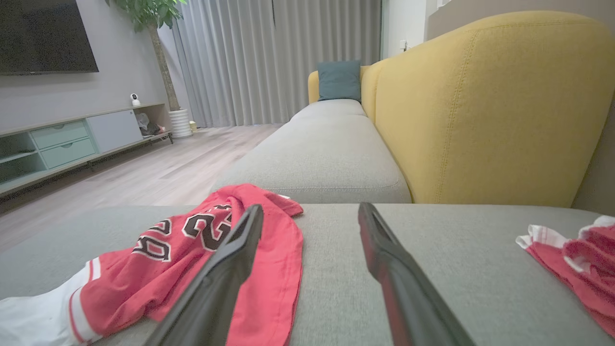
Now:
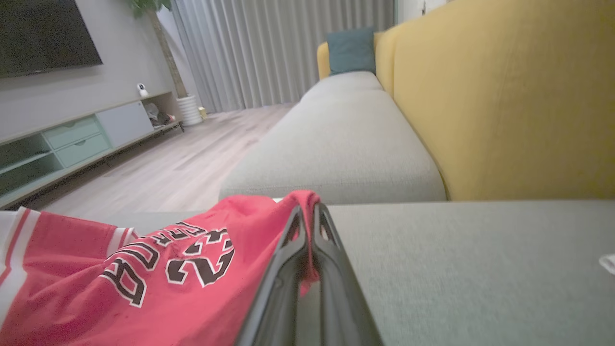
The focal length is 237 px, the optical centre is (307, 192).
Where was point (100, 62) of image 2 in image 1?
[96, 70]
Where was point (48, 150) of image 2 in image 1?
[33, 149]
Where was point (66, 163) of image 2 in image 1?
[49, 164]
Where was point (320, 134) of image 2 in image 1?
[306, 148]
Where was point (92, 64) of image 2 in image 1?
[88, 71]
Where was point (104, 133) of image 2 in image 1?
[92, 137]
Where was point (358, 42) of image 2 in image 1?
[346, 72]
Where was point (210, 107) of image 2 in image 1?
[200, 122]
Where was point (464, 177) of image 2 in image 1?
[426, 186]
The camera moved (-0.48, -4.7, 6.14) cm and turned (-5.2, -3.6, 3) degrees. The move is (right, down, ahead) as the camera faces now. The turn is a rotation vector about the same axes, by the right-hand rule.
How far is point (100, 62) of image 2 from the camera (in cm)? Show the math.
In image 1: (96, 70)
Lens distortion: too large to triangulate
Depth: about 219.4 cm
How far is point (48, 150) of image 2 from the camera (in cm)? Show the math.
In image 1: (33, 149)
Lens distortion: too large to triangulate
Depth: about 165.8 cm
